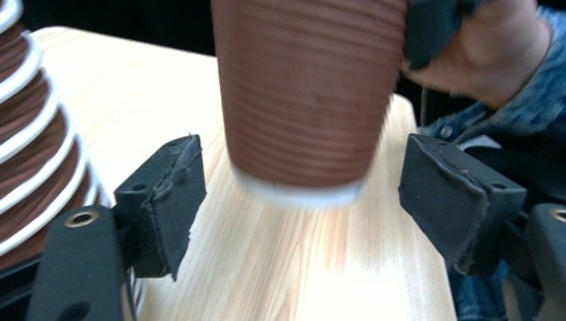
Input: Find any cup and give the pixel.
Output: (307,94)
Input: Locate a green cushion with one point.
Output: Not in this picture
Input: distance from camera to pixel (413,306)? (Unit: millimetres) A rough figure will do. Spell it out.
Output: Two hundred nine millimetres
